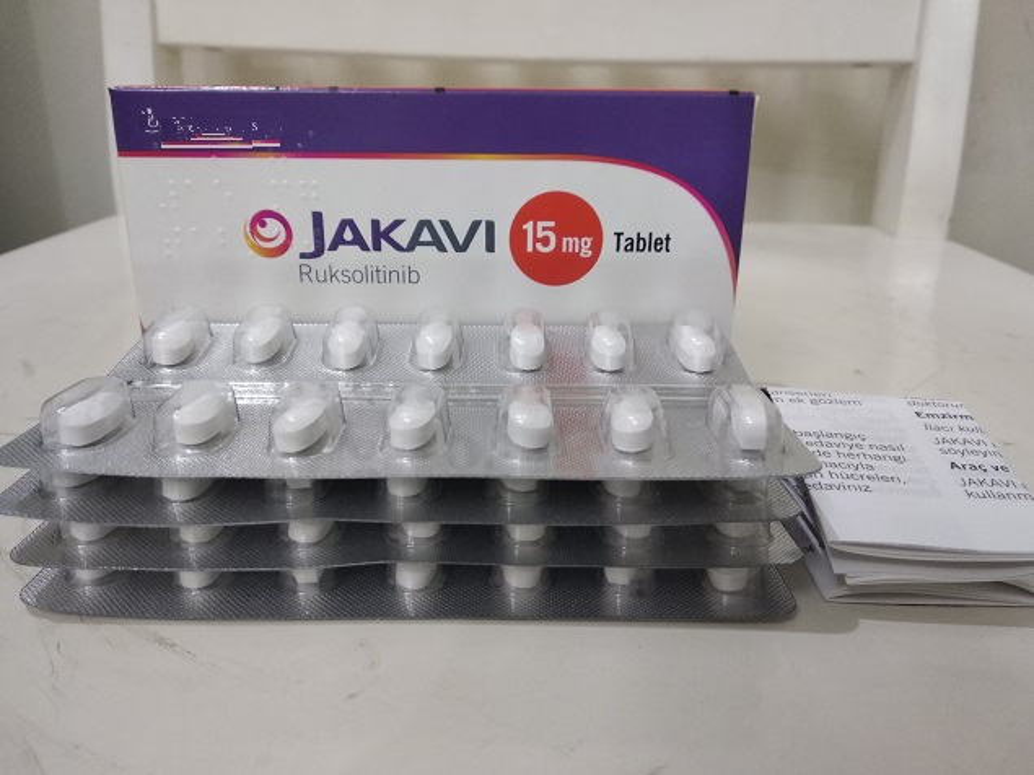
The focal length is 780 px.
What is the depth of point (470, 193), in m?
0.164
